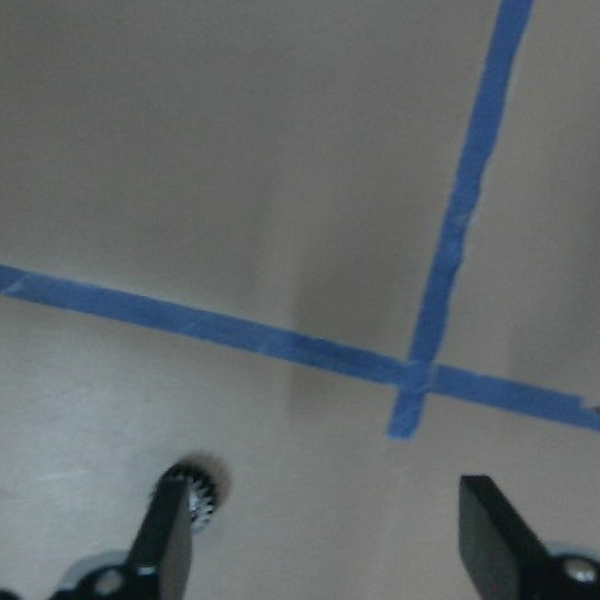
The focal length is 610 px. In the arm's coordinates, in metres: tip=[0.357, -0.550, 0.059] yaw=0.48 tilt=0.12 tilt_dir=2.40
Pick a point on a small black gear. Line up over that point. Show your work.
Small black gear: at (201, 483)
Spot straight below the gripper: (318, 447)
Error right in the image: about -0.043 m
Error up in the image: about -0.013 m
Image right, in the arm's axes = (cos(yaw), sin(yaw)) = (cos(0.48), sin(0.48)) = (0.887, 0.462)
Image up, in the arm's axes = (-sin(yaw), cos(yaw)) = (-0.462, 0.887)
Move = error right * image right + error up * image up = -0.043 * (0.887, 0.462) + (-0.013) * (-0.462, 0.887) = (-0.032, -0.031) m
Target = tip + move = (0.357, -0.550) + (-0.032, -0.031) = (0.325, -0.581) m
Length of the move = sqrt((-0.032)^2 + (-0.031)^2) = 0.045 m
Lined up before moving (within 0.02 m)? 0.045 >= 0.02, so no
